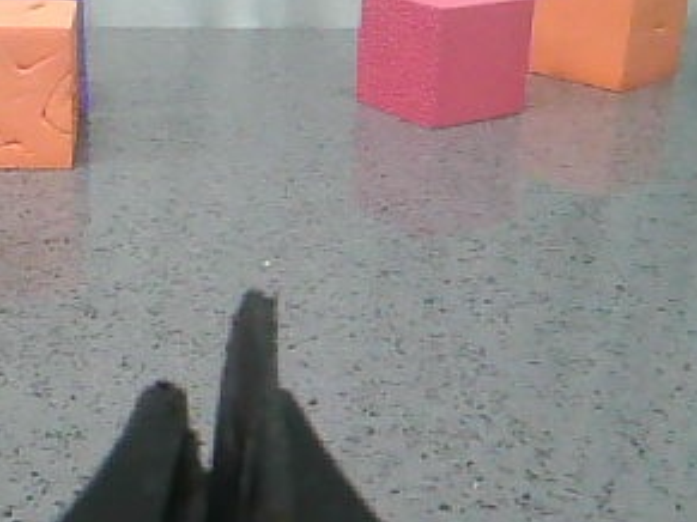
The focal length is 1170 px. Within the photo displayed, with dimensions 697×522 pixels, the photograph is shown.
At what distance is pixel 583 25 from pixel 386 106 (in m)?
0.134

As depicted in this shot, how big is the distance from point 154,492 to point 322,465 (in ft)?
0.048

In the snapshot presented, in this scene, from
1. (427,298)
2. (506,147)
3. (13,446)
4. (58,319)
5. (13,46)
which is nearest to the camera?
(13,446)

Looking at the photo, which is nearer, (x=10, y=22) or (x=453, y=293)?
(x=453, y=293)

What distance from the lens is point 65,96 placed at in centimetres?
48.3

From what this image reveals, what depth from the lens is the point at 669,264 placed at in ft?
1.423

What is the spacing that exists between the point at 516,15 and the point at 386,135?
0.089 meters

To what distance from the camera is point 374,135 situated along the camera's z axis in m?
0.561

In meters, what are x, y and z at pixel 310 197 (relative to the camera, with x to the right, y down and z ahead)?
(-0.016, -0.026, 0.480)

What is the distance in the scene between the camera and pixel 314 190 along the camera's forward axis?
0.487m

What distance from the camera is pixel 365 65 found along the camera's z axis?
604mm

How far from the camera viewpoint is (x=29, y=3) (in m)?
0.507

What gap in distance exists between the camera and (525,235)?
17.75 inches

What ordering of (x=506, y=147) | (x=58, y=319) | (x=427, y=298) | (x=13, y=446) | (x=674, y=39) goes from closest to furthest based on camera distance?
(x=13, y=446) < (x=58, y=319) < (x=427, y=298) < (x=506, y=147) < (x=674, y=39)

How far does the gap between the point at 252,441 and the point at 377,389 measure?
0.237 meters

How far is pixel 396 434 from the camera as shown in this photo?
0.316 metres

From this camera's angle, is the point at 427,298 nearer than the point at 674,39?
Yes

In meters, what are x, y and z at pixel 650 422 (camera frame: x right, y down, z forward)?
(0.081, 0.043, 0.332)

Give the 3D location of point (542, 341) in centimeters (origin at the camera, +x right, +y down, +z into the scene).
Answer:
(5.9, 2.4, 37.2)

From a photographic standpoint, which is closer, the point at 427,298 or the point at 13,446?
the point at 13,446

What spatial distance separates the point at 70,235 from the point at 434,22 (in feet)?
0.714

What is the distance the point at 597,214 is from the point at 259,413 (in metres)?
0.386

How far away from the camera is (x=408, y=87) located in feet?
1.906
